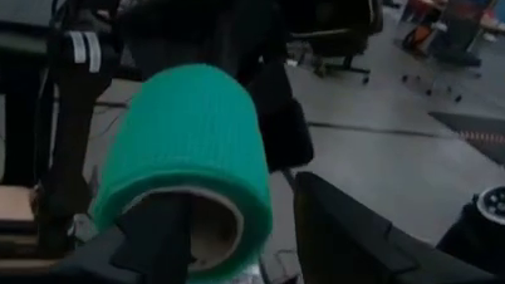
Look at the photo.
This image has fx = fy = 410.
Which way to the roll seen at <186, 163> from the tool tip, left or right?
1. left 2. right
1.
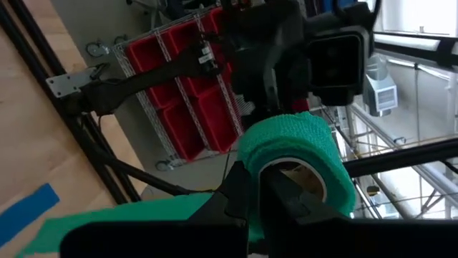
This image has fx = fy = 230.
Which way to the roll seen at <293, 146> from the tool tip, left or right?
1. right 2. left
1.
